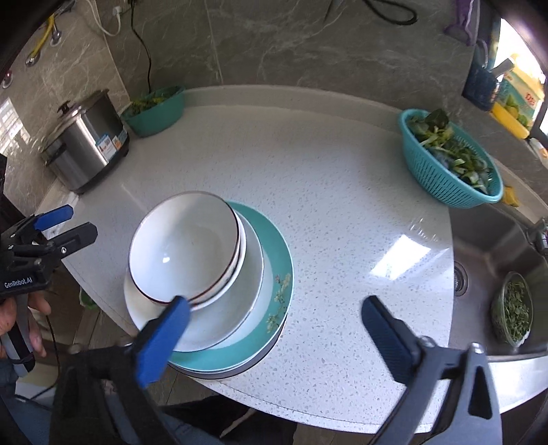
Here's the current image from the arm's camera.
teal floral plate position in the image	<279, 288>
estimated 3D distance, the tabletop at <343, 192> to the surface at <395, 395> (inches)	11
